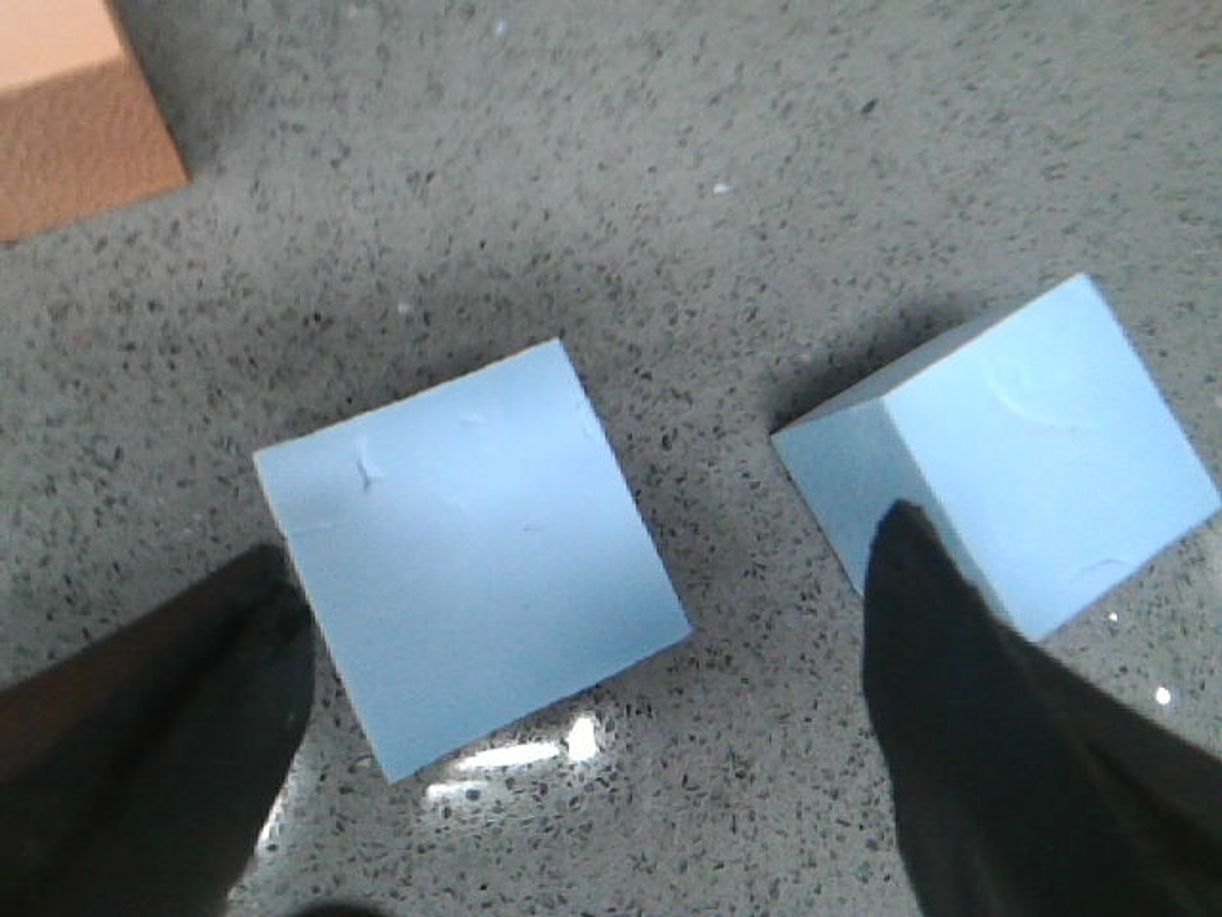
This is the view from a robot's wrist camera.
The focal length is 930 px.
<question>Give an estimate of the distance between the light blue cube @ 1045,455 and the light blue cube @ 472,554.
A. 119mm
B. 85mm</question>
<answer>A</answer>
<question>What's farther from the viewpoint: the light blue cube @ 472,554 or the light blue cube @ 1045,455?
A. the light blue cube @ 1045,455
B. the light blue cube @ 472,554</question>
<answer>A</answer>
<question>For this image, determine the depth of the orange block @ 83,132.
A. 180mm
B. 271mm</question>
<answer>A</answer>
